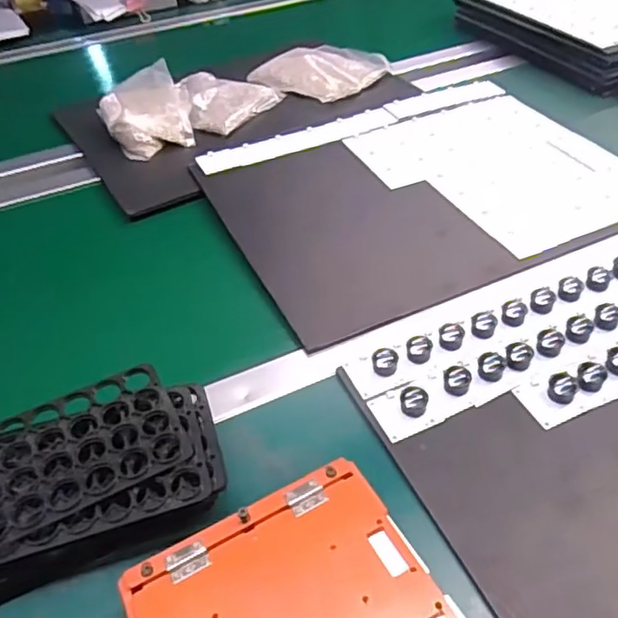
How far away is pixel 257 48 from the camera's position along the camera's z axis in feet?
4.74

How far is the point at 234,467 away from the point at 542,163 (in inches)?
20.99

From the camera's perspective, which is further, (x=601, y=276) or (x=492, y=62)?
(x=492, y=62)

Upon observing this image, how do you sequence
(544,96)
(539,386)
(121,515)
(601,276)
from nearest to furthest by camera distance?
(121,515) → (539,386) → (601,276) → (544,96)

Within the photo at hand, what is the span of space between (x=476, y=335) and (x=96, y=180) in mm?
528

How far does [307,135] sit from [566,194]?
33.2cm

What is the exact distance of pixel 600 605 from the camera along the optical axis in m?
0.38

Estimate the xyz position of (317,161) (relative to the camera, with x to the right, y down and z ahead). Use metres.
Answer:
(0.011, -0.191, 0.782)

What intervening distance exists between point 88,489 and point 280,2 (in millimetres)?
1256

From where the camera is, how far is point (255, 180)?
2.489ft

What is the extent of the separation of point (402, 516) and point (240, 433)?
143 mm

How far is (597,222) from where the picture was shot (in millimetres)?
654

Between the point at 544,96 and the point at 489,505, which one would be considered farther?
the point at 544,96

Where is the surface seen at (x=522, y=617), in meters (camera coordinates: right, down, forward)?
(0.134, 0.194, 0.380)

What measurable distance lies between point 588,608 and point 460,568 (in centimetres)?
8.0

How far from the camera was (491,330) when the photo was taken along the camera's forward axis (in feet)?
1.77

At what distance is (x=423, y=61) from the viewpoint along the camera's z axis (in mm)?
1051

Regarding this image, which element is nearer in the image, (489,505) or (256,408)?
(489,505)

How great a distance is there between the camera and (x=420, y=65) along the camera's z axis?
1.04m

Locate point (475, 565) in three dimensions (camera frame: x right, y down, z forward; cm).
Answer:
(11.1, 17.1, 40.4)

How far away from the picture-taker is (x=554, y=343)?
51.7 centimetres

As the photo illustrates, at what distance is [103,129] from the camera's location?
0.85m

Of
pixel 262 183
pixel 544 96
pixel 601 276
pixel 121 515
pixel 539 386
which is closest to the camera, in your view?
pixel 121 515
